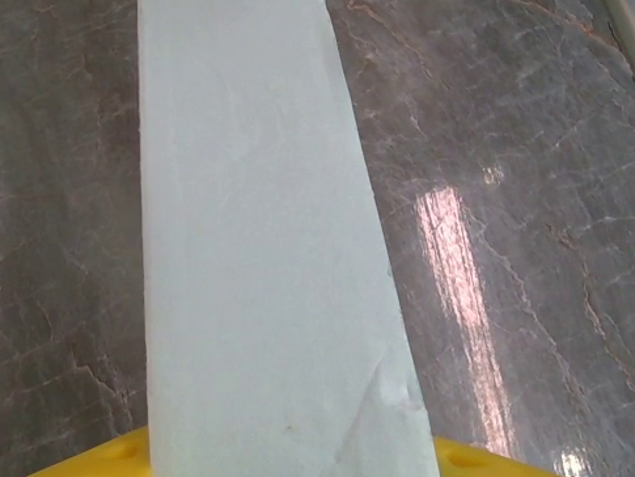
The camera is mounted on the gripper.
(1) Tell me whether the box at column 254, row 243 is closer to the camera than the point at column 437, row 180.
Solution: Yes.
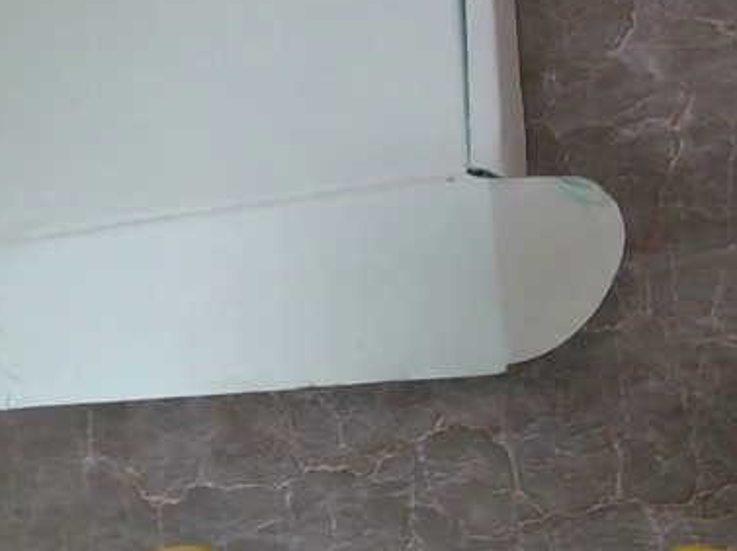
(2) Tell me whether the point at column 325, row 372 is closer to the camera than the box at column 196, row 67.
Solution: Yes.
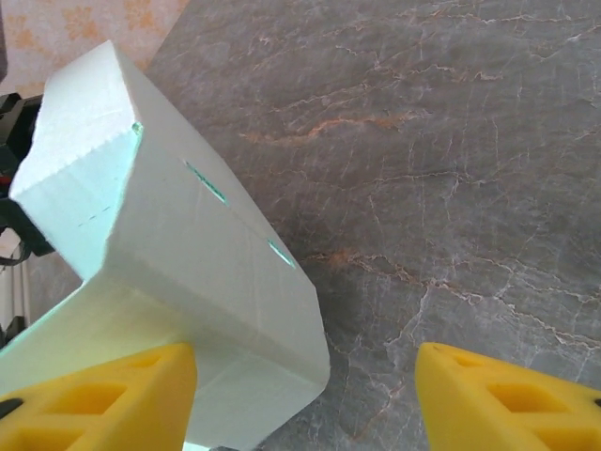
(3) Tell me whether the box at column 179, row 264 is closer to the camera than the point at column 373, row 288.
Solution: Yes.
